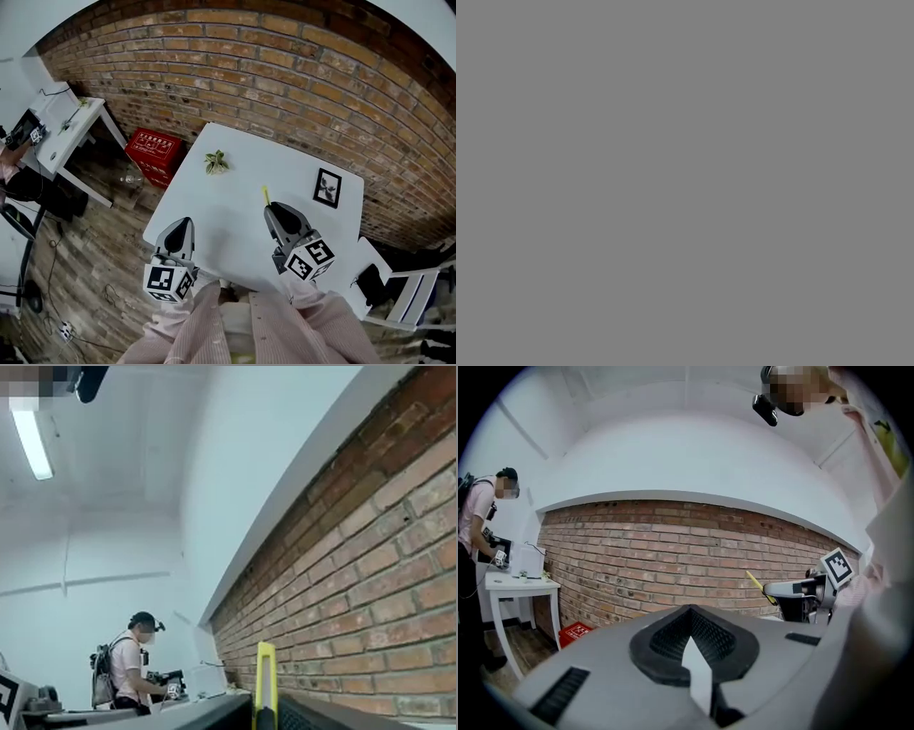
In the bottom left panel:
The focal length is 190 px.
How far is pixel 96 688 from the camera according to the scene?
35.78 inches

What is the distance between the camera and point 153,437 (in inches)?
77.95

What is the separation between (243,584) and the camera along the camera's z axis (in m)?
1.12

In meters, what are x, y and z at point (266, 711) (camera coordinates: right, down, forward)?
(0.019, 0.093, 0.084)

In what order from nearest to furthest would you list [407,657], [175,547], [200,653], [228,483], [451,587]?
1. [451,587]
2. [407,657]
3. [228,483]
4. [200,653]
5. [175,547]

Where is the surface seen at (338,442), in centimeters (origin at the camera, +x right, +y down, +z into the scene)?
(25.4, -27.8, 43.2)

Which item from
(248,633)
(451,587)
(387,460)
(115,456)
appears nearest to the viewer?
(451,587)

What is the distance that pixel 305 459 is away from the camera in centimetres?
47.6

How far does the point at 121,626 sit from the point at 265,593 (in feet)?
5.79

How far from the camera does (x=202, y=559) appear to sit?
1480 mm

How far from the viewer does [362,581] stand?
1.316 feet

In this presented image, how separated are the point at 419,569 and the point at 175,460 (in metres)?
2.45

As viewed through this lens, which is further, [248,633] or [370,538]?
[248,633]

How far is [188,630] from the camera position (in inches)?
79.13

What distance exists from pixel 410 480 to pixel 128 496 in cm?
288.8

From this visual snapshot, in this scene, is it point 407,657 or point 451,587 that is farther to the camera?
point 407,657

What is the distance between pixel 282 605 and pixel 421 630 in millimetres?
530

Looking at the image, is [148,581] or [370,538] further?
[148,581]

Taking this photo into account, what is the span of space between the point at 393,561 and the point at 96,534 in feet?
9.54

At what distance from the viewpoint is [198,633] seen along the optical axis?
77.50 inches

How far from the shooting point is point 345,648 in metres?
0.42

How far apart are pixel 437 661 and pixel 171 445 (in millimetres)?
2510

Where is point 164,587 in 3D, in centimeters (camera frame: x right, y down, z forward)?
(-74.7, 43.3, 225.5)
